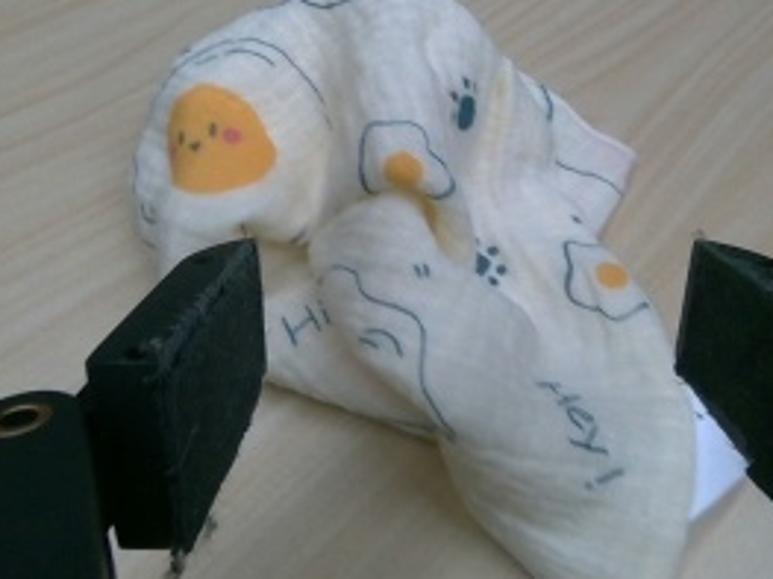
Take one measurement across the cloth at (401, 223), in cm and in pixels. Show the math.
Physical size ≈ 16.9 cm
Opposite edges: (195, 47), (691, 471)
Size in the image = sqrt((691 - 195)^2 + (471 - 47)^2) = 653 px
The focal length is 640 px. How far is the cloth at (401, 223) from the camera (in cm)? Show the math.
Distance from the camera = focal length * physical size / size in the image = 640 * 16.9 / 653 = 16.6 cm
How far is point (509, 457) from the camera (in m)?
0.14
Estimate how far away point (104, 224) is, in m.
0.19
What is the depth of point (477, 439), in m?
0.14
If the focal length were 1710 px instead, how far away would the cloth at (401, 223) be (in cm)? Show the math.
Distance from the camera = focal length * physical size / size in the image = 1710 * 16.9 / 653 = 44.3 cm
